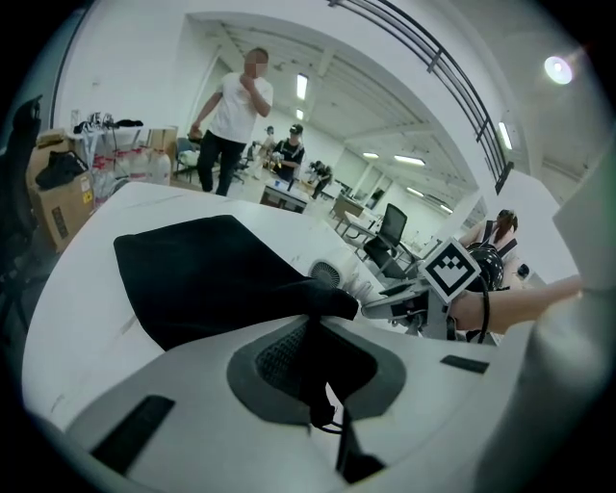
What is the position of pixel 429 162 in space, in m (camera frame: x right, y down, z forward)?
(3.145, -2.144, 2.905)

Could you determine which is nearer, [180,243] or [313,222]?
[180,243]

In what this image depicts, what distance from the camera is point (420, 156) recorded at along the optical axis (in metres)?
2.99

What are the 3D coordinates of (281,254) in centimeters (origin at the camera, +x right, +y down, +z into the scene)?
(-6.4, 2.5, 31.8)

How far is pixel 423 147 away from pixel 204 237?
425.4 centimetres

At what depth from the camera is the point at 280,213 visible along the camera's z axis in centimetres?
48.1

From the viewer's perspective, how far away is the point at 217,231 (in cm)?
26.2

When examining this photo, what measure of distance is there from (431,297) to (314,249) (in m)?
0.29

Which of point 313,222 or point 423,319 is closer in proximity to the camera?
point 423,319

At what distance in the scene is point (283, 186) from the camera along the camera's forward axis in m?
1.78

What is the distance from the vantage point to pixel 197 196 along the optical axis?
324 mm

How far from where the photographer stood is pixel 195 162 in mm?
2011

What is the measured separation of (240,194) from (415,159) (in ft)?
13.59

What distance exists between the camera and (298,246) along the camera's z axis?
377 mm

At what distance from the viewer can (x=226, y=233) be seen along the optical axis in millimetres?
272

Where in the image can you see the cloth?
(202, 273)

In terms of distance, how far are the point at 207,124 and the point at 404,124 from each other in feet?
14.46

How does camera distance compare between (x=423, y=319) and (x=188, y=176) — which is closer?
(x=423, y=319)
